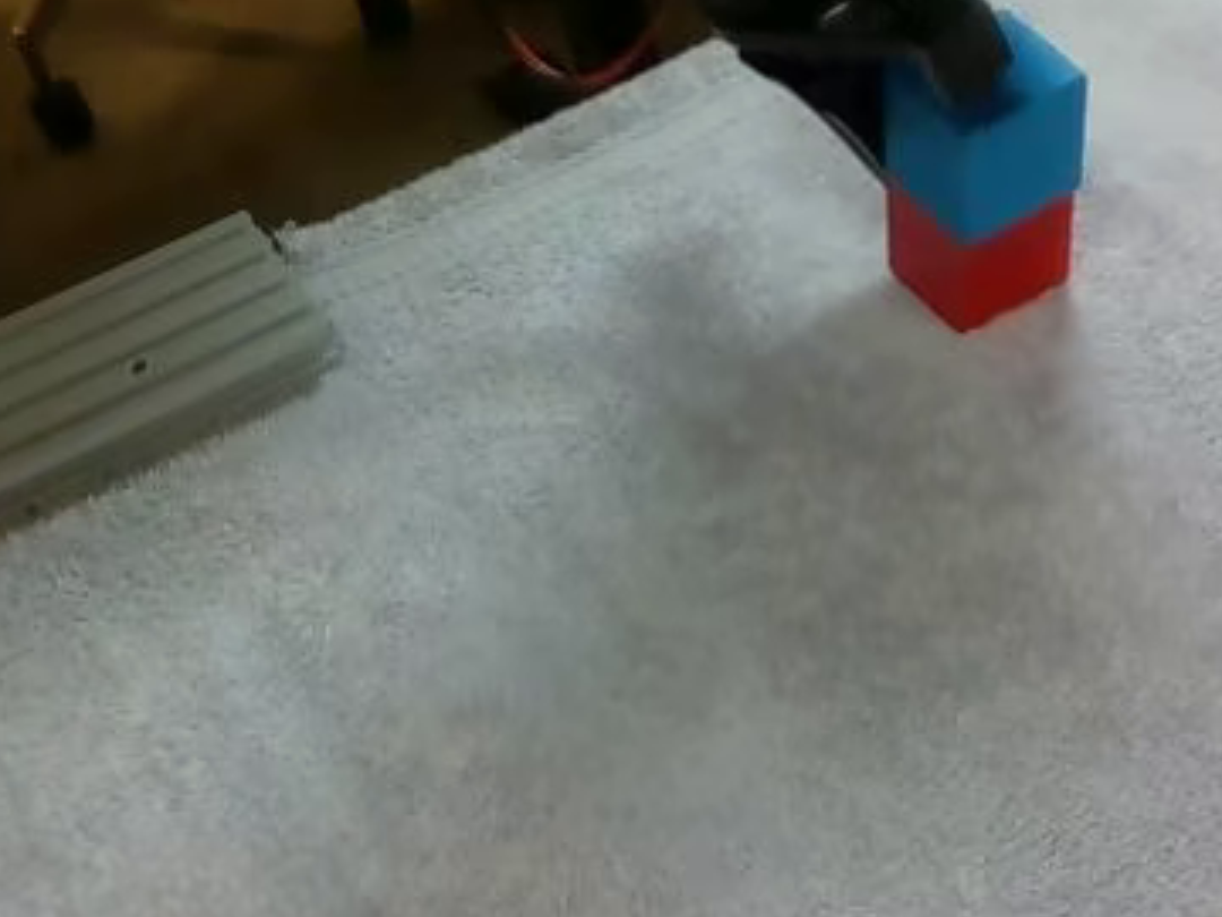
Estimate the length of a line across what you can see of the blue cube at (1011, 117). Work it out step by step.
Real size ≈ 5.8 cm
Endpoints: (891, 176), (1084, 83)
Size in the image = √((1084 − 891)² + (176 − 83)²) = 214 px
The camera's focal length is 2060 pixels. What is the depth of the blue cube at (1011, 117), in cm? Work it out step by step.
Depth = focal length × real size ÷ size in the image = 2060 × 5.8 ÷ 214 = 55.8 cm
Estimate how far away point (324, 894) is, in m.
0.508
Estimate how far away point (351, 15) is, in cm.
222.2
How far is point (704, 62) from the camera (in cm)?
72.0
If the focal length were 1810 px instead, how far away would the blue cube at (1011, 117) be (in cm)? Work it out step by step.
Depth = focal length × real size ÷ size in the image = 1810 × 5.8 ÷ 214 = 49.1 cm
